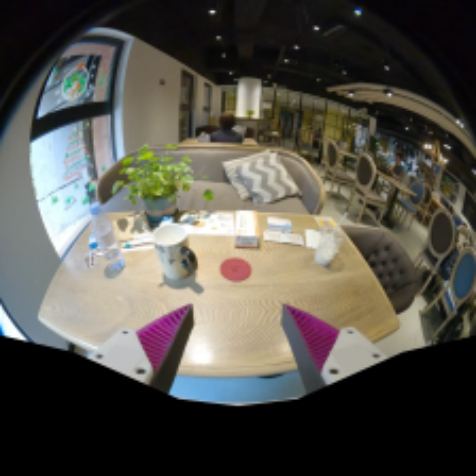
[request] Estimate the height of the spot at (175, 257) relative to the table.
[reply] Approximately 0.085 m.
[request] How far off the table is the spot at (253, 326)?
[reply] Approximately 0.000 m.
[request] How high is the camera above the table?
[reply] Approximately 0.393 m.
